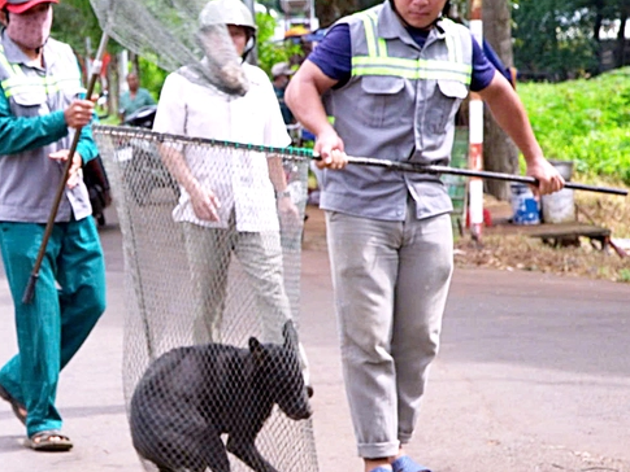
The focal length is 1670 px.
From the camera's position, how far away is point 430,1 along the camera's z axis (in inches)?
209

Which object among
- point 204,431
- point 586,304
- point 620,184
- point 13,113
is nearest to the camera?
point 204,431

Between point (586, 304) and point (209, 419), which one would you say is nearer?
point (209, 419)

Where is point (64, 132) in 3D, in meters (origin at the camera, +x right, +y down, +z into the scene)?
(-0.92, -0.38, 6.11)

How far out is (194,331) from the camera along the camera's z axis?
16.6ft

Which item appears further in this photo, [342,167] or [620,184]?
[620,184]

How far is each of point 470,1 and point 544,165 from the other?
8.18m

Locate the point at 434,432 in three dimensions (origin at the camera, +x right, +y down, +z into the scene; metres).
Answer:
(0.48, 0.79, 6.70)

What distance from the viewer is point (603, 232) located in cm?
1379

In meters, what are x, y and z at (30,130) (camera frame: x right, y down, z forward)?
(-1.04, -0.39, 6.12)

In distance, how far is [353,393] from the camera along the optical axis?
5.55 meters

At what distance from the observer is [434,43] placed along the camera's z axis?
17.7 feet

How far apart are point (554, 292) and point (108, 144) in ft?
21.1

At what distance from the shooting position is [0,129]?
20.3ft

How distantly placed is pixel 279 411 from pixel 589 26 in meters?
70.9

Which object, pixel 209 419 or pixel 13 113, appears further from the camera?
pixel 13 113

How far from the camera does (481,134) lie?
548 inches

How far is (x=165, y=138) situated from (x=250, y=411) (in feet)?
2.85

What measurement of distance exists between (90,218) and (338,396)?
5.27 feet

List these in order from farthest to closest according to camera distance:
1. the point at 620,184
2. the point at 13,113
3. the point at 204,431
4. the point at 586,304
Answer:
the point at 620,184
the point at 586,304
the point at 13,113
the point at 204,431

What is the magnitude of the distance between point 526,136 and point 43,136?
1759 millimetres

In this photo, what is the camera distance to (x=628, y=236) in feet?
49.4

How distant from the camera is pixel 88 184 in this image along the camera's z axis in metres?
8.96
